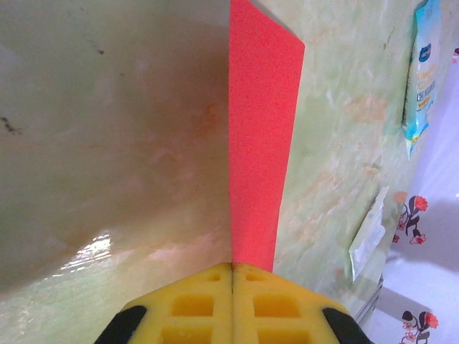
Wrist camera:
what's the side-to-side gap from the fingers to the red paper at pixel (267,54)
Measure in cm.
1.4 centimetres right, roughly.
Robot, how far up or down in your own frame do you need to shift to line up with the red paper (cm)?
It's 5.7 centimetres up.
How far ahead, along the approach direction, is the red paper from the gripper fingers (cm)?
Close to 6.8 centimetres.
